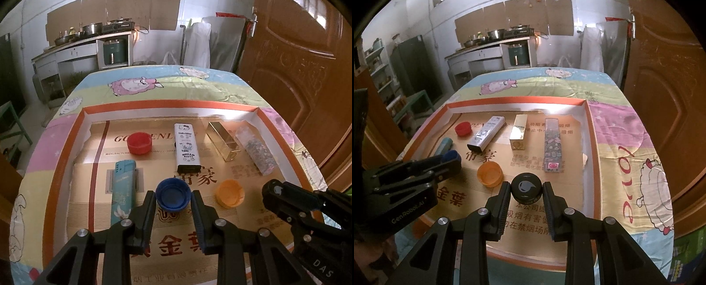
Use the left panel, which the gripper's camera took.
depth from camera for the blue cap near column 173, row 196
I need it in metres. 0.117 metres
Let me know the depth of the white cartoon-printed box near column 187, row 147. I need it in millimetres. 166 millimetres
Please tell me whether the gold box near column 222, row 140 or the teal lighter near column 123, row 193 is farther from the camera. The gold box
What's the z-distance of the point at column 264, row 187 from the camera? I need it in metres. 0.131 metres
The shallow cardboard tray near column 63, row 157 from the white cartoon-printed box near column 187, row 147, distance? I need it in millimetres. 144 millimetres
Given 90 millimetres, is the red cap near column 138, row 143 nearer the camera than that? No
